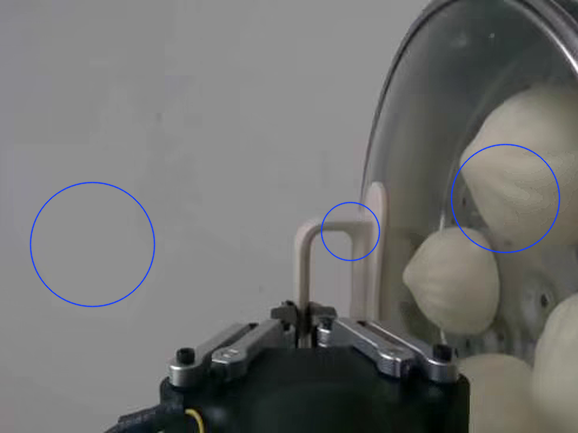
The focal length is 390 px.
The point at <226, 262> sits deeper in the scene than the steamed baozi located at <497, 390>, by 30.4cm.
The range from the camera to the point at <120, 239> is 50.3cm.
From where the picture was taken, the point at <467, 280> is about 25.2cm away.
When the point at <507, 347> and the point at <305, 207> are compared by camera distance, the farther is the point at <305, 207>.
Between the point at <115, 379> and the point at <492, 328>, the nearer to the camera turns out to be the point at <492, 328>.
